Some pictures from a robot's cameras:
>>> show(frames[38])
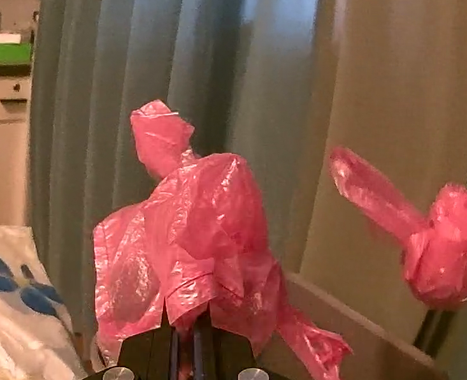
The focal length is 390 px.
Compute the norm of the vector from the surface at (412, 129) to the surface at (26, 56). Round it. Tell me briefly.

That's roughly 1.43 metres.

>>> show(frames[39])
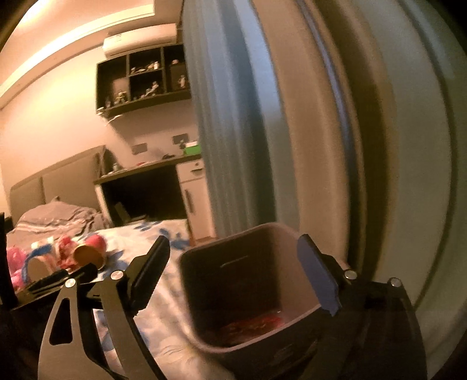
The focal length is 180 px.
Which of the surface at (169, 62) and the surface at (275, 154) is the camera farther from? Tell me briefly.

The surface at (169, 62) is more distant.

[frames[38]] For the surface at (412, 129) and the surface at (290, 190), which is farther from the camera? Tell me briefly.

the surface at (290, 190)

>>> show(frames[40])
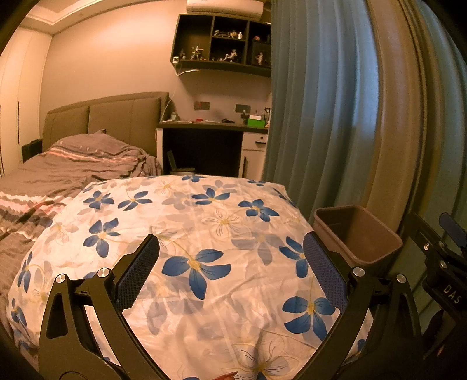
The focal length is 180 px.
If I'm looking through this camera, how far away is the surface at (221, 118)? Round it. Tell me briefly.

The depth is 1.89 metres.

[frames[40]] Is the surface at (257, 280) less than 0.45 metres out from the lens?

yes

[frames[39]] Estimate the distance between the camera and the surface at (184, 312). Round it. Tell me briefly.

0.21 metres, roughly.

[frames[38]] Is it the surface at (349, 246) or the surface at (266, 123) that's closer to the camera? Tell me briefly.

The nearer one is the surface at (349, 246).

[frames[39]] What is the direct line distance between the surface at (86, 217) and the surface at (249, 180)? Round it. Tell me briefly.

It's about 1.37 metres.

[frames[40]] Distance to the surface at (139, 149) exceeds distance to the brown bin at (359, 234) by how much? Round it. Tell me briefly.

Close to 0.98 metres.

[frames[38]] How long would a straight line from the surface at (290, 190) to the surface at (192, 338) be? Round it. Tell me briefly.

0.46 metres

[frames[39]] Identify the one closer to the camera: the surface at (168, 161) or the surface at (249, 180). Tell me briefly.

The surface at (249, 180) is in front.

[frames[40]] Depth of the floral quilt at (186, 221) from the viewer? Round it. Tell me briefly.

It's roughly 0.35 metres from the lens.

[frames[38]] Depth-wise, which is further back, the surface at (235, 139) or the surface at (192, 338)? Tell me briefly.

It would be the surface at (235, 139).

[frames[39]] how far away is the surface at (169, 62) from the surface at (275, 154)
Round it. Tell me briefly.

Estimated: 1.68 metres.

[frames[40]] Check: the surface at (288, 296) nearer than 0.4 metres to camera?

yes

